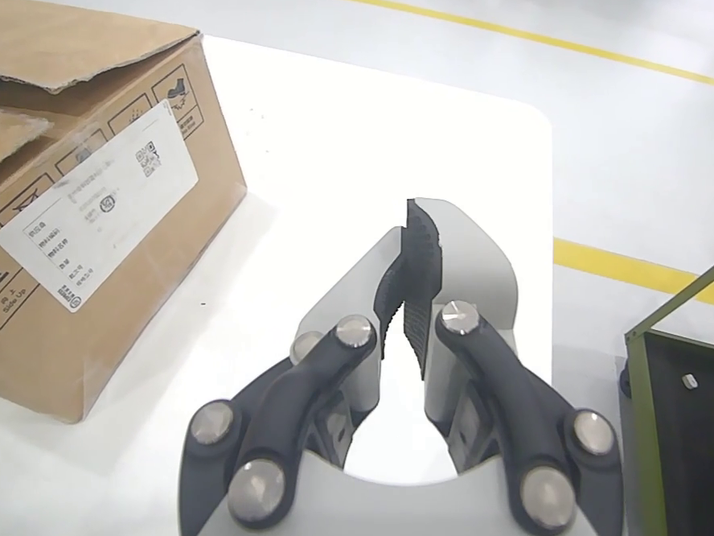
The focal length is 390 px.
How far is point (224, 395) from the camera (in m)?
0.28
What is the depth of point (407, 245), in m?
0.12
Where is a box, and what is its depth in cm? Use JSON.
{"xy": [73, 207], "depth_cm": 20.7}
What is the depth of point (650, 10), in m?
2.57
